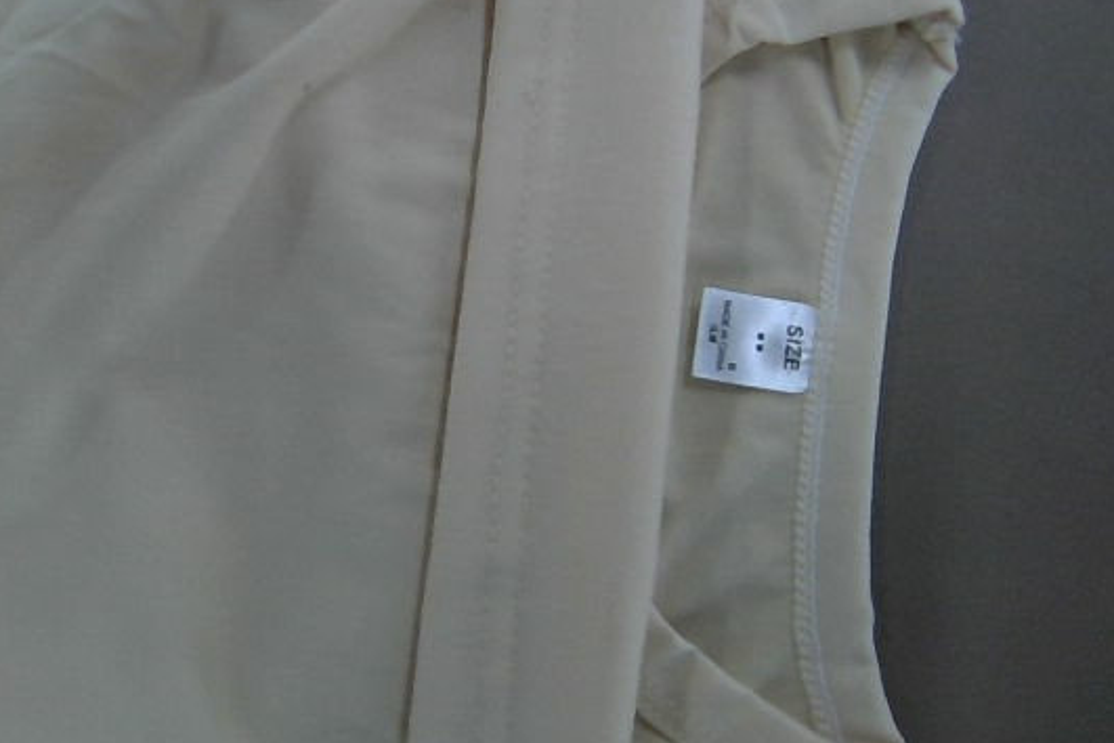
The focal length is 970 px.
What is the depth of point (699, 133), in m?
0.227
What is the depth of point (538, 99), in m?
0.227
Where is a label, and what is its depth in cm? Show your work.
Location: (756, 341)
Edges: (696, 332), (813, 348)
Apparent span = sqrt((813 - 696)**2 + (348 - 332)**2) = 118 px
Actual span ~ 2.6 cm
Depth = focal length * actual span / apparent span = 970 * 2.6 / 118 = 21.4 cm
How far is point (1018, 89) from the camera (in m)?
0.227
